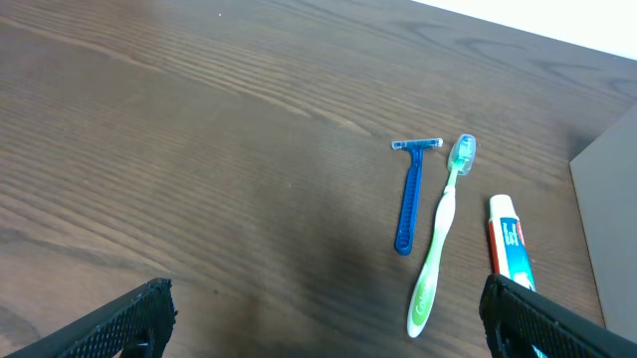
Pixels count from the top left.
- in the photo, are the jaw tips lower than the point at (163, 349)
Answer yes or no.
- No.
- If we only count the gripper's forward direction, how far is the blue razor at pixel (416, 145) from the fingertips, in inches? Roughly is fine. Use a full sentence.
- The approach-axis offset between the TCP and the blue razor at pixel (416, 145) is 8 inches.
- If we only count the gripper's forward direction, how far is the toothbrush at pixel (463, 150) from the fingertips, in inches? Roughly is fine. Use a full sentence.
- The approach-axis offset between the TCP and the toothbrush at pixel (463, 150) is 8 inches.
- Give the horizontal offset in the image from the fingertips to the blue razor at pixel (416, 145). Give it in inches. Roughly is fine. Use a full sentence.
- Lining my fingers up with the blue razor at pixel (416, 145) takes a sideways move of 3 inches right.
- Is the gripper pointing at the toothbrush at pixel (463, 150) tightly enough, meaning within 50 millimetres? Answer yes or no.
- no
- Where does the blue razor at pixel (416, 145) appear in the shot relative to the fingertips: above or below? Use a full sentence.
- The blue razor at pixel (416, 145) appears above the fingertips in the shot.
